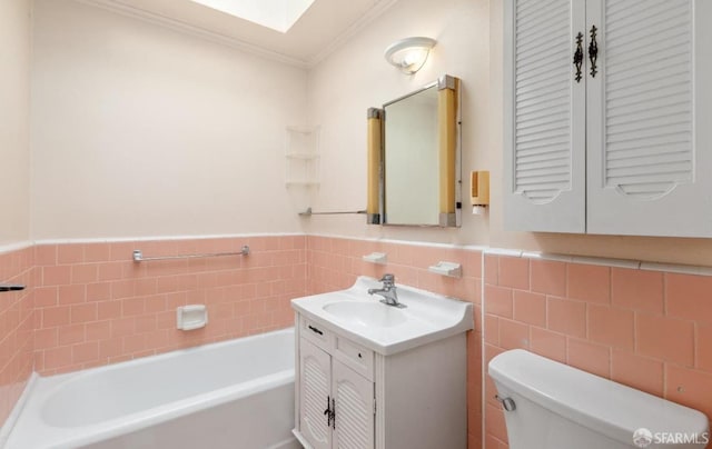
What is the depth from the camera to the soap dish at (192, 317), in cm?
224.2
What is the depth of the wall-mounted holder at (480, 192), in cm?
139.9
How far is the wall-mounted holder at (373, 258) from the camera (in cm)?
195.3
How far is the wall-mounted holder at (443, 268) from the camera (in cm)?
153.9
